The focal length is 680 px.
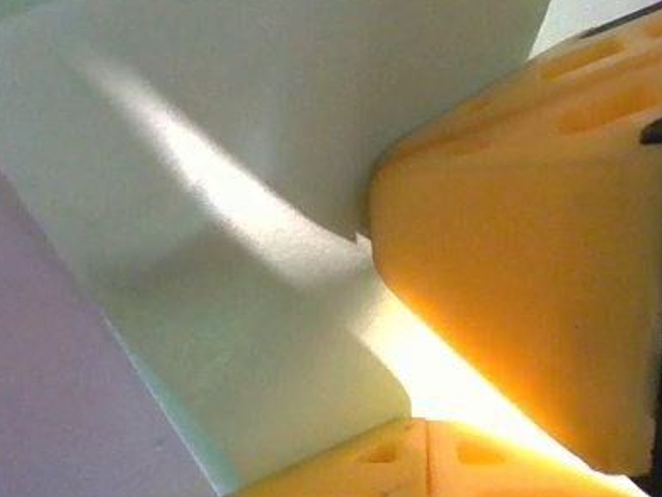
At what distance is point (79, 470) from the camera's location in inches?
2.82

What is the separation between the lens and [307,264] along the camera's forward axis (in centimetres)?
8.1

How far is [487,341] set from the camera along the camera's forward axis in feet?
0.230

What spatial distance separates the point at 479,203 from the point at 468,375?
0.042 m

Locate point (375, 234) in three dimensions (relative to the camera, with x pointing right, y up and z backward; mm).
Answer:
(6, 2, -82)

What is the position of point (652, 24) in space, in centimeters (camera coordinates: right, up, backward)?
(4.0, 2.8, -7.8)

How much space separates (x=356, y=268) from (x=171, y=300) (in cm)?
2.3

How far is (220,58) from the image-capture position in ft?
0.233

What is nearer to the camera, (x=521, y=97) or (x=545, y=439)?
(x=521, y=97)

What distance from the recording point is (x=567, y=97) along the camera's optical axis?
6.8cm

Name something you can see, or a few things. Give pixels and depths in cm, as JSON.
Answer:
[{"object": "paper", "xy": [291, 51], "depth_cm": 7.5}]

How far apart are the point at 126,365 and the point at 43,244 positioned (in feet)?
0.049

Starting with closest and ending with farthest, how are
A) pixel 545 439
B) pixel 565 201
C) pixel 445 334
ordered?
1. pixel 565 201
2. pixel 445 334
3. pixel 545 439

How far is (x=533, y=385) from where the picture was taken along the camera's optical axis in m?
0.066

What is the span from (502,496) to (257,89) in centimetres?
5.1

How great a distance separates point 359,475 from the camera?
3.02 inches

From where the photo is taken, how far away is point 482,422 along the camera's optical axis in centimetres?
10.3

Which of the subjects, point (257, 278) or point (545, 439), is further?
point (545, 439)
